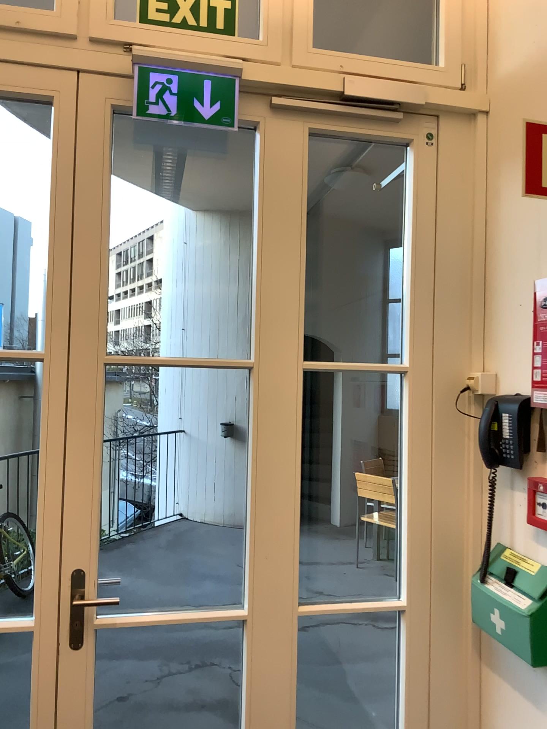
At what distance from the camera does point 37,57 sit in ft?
5.85

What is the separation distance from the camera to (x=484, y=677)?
1.98 m

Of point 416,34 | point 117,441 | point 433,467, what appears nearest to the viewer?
point 433,467

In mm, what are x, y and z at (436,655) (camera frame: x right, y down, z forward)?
(539, 984, 1999)

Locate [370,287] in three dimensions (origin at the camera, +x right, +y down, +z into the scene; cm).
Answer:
(52, -36, 320)

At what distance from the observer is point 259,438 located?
1929 millimetres

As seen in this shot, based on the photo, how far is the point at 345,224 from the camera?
149 inches

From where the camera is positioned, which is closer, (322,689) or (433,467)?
(433,467)

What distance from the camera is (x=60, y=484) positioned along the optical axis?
5.86 ft

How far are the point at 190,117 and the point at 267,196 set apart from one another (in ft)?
1.10

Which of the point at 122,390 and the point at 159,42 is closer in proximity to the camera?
the point at 159,42

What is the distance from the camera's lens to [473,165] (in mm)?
2062

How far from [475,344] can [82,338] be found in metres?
1.25

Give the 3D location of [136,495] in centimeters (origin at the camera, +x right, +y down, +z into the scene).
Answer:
(-86, 88, 383)

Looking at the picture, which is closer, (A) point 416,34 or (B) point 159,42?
(B) point 159,42

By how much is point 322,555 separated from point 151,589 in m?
1.13

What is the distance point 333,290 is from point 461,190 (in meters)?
1.94

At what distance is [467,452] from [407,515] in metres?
0.29

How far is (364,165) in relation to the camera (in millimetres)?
3342

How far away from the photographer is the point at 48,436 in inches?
71.5

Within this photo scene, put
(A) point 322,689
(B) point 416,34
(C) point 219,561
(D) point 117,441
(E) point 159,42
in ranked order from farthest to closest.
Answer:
(C) point 219,561, (D) point 117,441, (A) point 322,689, (B) point 416,34, (E) point 159,42

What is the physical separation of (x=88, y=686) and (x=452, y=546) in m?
1.21

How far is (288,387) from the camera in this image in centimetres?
194
